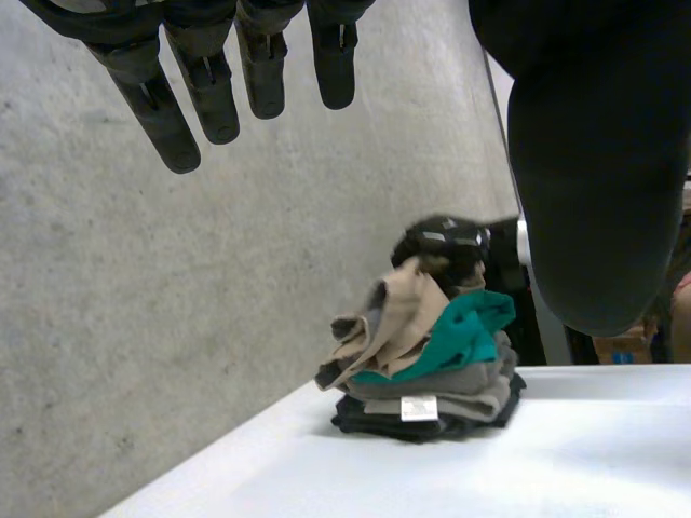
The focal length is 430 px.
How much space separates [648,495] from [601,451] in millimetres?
72

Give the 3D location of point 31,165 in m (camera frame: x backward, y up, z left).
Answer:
(-0.583, 0.135, 0.437)

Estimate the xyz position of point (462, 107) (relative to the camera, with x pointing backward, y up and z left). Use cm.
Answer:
(-209.8, 77.3, -57.6)

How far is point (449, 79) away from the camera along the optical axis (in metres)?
2.019

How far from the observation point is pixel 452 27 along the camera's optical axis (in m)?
2.184

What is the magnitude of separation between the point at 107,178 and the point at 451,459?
63.9cm

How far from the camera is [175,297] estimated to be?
0.722 m

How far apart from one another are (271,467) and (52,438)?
288 millimetres

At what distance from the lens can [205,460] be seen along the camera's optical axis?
0.666 metres

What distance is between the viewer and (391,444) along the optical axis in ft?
1.829

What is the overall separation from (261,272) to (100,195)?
0.335m

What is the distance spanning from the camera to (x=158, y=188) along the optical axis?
2.392 feet

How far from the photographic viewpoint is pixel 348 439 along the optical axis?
603 millimetres

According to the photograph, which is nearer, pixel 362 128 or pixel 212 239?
pixel 212 239

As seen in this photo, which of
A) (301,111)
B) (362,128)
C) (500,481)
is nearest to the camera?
(500,481)

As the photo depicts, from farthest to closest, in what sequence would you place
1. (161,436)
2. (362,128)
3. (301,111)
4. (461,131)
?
1. (461,131)
2. (362,128)
3. (301,111)
4. (161,436)

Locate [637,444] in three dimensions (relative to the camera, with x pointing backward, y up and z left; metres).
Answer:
(-0.434, -0.188, -0.300)

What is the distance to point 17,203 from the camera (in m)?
0.562

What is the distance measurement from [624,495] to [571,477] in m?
0.046

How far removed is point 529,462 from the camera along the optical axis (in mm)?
450

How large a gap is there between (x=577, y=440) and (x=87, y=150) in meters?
0.771

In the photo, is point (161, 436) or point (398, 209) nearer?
point (161, 436)

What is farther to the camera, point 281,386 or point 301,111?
point 301,111
